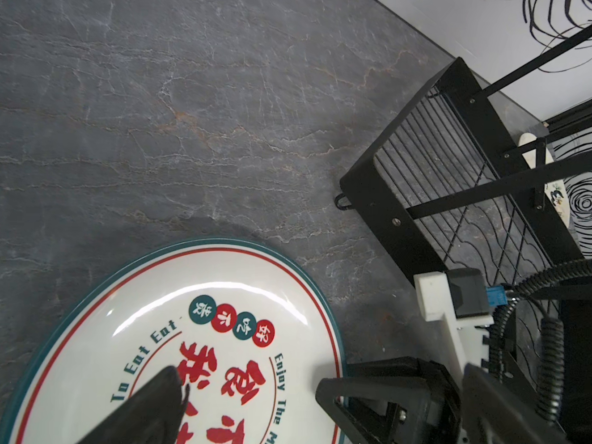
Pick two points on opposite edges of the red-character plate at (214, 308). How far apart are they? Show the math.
Actual span ≈ 19.3 cm
Opposite edges: (37, 355), (342, 355)
Span in pixels = 342 - 37 = 305 px
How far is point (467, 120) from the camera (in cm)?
46.0
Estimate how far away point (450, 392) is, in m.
0.210
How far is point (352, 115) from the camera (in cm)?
36.2
